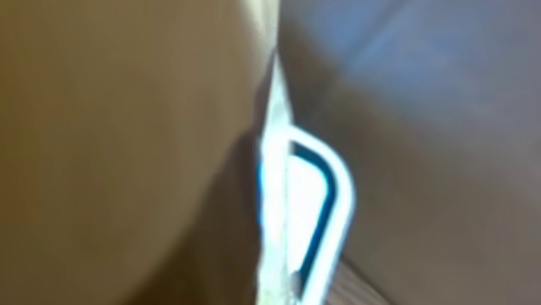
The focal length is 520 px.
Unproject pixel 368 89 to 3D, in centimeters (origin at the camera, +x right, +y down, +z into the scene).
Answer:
(4.1, -2.7, 22.8)

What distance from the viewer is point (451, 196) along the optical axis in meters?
0.240

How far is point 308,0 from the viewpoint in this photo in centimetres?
21.7

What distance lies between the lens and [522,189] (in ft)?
0.716

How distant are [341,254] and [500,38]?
16.1 centimetres

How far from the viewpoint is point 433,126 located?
8.73 inches

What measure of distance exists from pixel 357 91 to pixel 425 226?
0.246 feet

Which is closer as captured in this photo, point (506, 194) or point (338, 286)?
point (506, 194)

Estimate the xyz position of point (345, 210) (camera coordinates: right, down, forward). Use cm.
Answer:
(2.9, 2.3, 22.0)

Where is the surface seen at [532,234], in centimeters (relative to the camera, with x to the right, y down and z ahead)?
(10.5, 3.2, 23.0)

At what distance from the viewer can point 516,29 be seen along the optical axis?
180 millimetres

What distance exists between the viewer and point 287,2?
0.731 feet

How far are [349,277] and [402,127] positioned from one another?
0.108 metres

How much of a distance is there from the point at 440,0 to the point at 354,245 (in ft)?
0.497

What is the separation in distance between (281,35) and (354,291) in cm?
14.9

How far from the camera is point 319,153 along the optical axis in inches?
8.83

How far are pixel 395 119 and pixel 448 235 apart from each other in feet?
0.209

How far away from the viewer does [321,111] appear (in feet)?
0.824

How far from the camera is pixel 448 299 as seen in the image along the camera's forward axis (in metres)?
0.281

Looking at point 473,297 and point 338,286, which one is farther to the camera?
point 338,286

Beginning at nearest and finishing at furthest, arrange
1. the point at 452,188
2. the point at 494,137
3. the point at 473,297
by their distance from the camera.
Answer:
1. the point at 494,137
2. the point at 452,188
3. the point at 473,297

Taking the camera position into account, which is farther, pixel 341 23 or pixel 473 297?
pixel 473 297

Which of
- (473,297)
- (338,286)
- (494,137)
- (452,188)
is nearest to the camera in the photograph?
(494,137)
